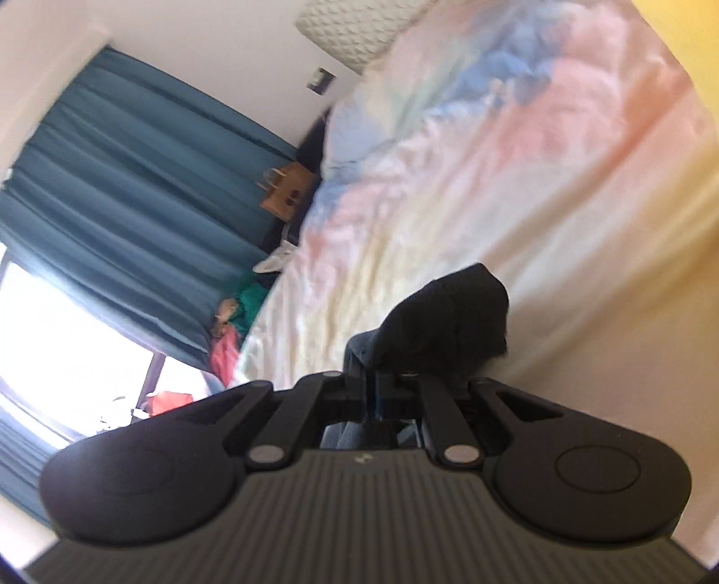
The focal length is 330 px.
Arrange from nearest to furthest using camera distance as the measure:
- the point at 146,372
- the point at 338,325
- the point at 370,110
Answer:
1. the point at 338,325
2. the point at 370,110
3. the point at 146,372

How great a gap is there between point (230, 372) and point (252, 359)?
31.49 inches

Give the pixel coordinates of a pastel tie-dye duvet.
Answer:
[494,148]

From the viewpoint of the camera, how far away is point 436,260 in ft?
1.190

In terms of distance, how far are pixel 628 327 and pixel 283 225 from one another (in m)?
1.896

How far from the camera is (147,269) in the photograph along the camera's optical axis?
158.9cm

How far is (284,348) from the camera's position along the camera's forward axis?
664 millimetres

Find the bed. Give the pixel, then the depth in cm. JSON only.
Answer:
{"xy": [517, 179], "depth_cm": 29.3}

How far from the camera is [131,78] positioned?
148.9cm

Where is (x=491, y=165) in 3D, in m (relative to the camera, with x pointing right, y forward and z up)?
(0.138, 0.339, 0.124)

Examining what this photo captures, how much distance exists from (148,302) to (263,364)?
1.252 m

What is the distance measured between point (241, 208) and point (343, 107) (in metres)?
1.215

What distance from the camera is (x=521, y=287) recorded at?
241mm

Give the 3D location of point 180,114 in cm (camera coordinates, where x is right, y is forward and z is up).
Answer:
(-115.7, 168.1, 102.2)

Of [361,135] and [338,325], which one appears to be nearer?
[338,325]

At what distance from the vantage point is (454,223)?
14.22 inches

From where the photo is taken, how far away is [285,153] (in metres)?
2.014

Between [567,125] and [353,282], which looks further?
[353,282]

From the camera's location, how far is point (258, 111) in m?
1.805
